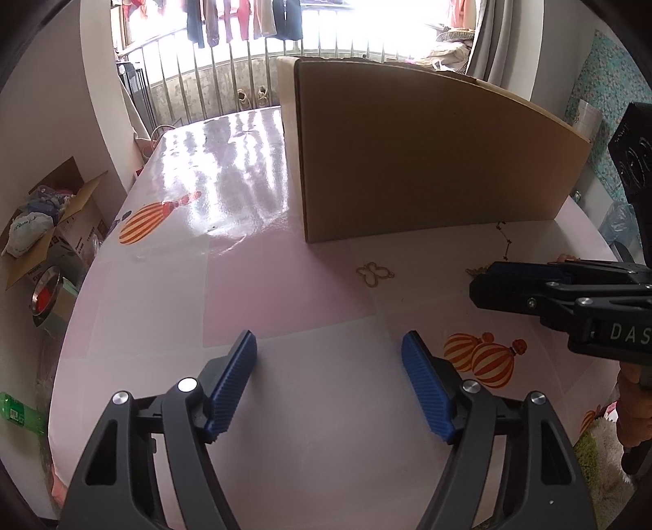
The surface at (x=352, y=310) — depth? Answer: 14.4 centimeters.
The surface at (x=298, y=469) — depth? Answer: 9.0 centimeters.
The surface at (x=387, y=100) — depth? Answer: 10.2 centimeters.
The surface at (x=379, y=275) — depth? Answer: 15.9 centimeters.
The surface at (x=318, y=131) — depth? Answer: 11.2 centimeters.
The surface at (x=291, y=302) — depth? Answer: 14.7 centimeters.
